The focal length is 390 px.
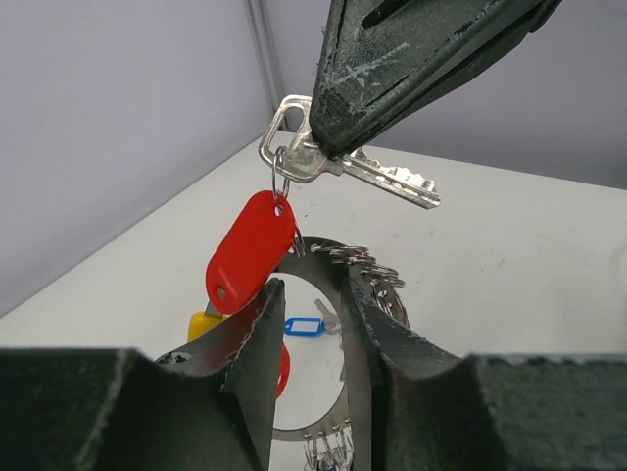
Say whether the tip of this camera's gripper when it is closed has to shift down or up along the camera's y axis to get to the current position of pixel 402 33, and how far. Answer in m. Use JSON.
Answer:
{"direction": "up", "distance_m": 0.075}

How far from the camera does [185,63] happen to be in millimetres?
659

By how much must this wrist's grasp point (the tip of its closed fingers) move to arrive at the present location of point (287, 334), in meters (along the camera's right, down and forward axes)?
(-0.029, 0.086, 0.272)

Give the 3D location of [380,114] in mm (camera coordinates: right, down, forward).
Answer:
(18, -34, 106)

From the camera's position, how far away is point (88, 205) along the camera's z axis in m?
0.592

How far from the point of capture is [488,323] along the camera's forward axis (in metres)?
0.390

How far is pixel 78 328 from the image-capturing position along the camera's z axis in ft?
1.570

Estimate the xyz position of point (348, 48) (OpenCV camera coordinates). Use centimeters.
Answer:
(1.0, -5.3, 10.7)

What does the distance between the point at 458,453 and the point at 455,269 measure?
441 millimetres

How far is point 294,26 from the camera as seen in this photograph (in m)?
0.722

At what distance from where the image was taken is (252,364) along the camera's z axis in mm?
77

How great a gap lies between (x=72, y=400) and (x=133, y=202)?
687 mm

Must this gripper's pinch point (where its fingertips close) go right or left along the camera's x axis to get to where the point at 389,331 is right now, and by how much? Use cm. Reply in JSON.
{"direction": "right", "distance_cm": 1.8}

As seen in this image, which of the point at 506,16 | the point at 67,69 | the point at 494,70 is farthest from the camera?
the point at 494,70

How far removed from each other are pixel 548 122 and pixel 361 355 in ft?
2.036

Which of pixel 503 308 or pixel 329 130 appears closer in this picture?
pixel 329 130

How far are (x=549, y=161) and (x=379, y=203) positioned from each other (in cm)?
28.1

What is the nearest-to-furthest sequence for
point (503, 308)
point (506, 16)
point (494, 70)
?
point (506, 16), point (503, 308), point (494, 70)

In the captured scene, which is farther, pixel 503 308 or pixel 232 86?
pixel 232 86

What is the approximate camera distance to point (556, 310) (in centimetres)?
38.8

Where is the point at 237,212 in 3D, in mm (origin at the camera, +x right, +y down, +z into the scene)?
(-122, -43, 615)

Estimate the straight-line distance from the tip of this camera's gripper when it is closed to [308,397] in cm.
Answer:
25.0

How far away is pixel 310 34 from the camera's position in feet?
2.339

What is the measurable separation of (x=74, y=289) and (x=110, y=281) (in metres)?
0.052

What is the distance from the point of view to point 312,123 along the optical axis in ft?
0.360

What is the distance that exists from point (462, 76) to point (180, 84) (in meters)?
0.646
